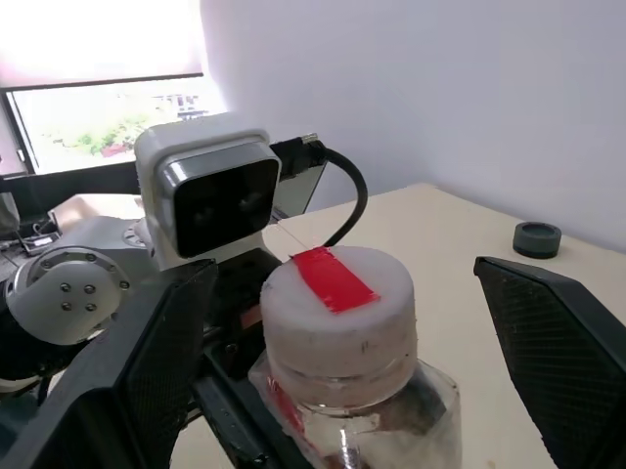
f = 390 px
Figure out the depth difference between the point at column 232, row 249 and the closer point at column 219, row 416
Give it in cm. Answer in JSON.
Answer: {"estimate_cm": 4.9}
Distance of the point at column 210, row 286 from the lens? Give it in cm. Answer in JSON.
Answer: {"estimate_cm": 9.0}
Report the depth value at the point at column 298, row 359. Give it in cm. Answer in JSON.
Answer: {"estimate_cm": 8.7}
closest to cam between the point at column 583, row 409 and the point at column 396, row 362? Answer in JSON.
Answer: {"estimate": "point at column 583, row 409"}
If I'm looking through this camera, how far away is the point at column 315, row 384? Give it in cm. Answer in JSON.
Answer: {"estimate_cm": 8.9}
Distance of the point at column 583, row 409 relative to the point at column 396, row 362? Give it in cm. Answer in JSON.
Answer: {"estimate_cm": 3.6}
